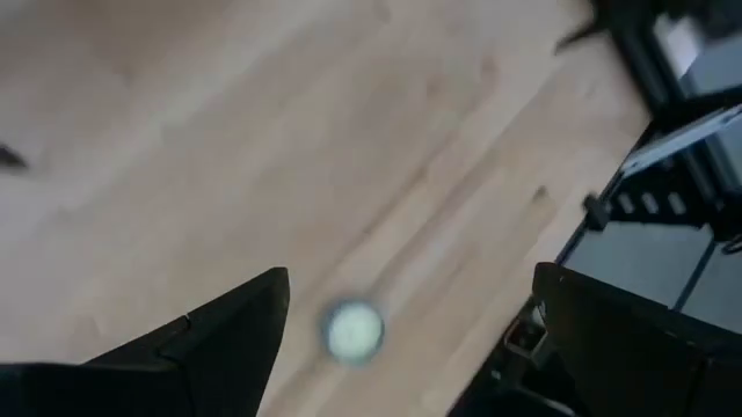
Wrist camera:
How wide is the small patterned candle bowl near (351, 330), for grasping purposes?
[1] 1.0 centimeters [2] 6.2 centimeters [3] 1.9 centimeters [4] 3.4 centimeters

[2]

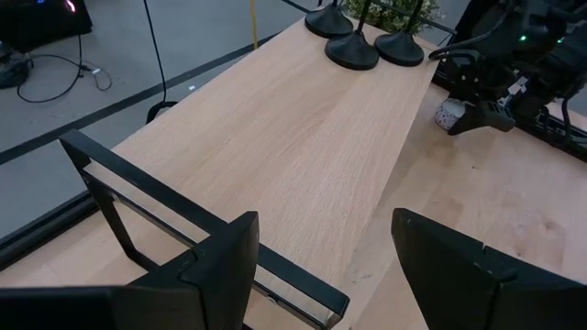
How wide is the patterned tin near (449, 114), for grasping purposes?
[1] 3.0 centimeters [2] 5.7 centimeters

[2]

